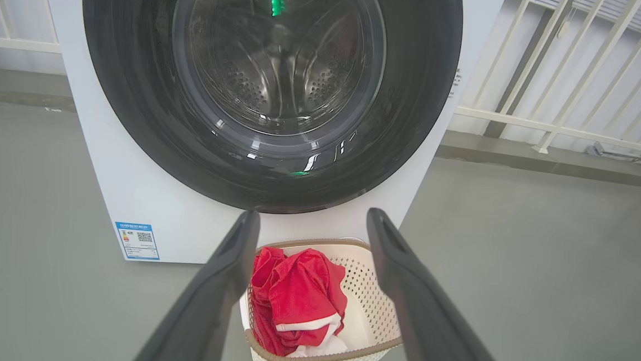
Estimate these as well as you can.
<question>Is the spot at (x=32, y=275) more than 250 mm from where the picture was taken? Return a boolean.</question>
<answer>True</answer>
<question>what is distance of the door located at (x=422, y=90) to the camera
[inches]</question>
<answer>Roughly 16.6 in.</answer>
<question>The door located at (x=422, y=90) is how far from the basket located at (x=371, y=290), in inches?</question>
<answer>Roughly 17.4 in.</answer>
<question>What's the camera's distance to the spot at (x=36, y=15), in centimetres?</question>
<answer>Roughly 110.8 cm.</answer>
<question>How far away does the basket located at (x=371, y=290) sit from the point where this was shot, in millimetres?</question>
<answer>Roughly 614 mm.</answer>
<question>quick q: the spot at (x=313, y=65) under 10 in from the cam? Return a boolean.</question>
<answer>False</answer>
